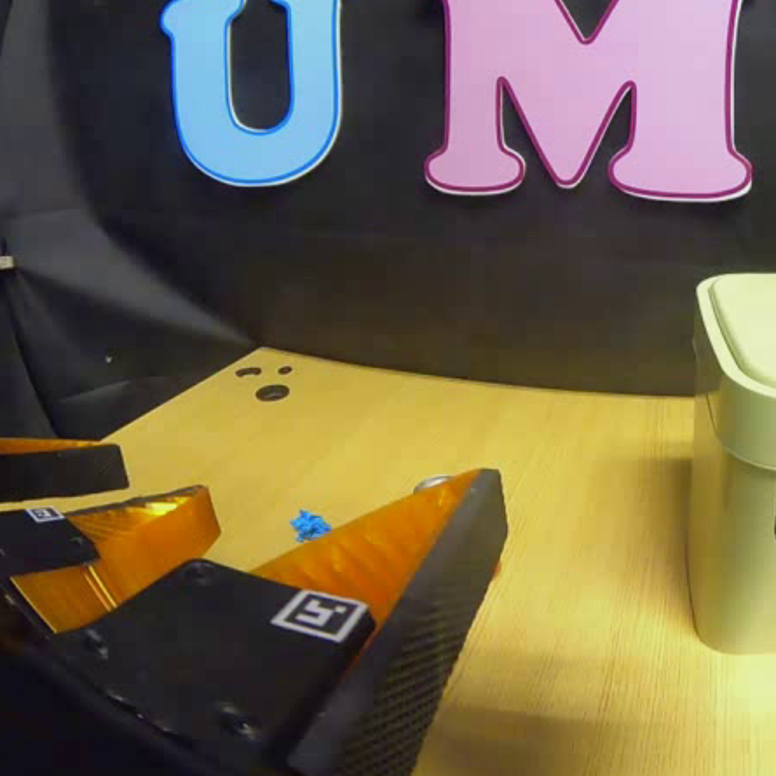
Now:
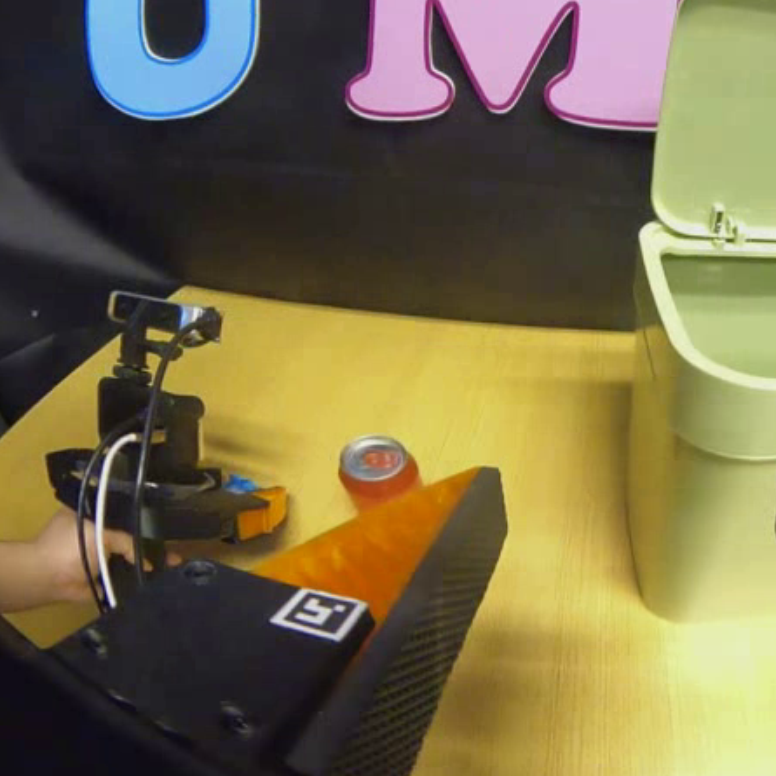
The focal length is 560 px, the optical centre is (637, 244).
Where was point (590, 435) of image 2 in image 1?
[652, 490]
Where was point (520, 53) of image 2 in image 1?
[584, 130]
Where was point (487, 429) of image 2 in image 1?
[553, 485]
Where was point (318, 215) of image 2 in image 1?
[397, 281]
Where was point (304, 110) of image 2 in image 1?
[386, 184]
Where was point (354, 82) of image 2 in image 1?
[433, 158]
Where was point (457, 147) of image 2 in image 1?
[529, 220]
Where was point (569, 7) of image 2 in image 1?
[627, 87]
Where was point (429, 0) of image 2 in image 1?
[499, 82]
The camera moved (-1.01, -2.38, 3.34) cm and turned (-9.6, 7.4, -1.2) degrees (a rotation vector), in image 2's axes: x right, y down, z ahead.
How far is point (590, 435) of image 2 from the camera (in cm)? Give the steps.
In image 1: (652, 490)
Lens distortion: too large to triangulate
Estimated depth ≈ 57.1 cm
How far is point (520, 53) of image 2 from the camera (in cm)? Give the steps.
In image 1: (584, 130)
Lens distortion: too large to triangulate
Estimated depth ≈ 50.1 cm
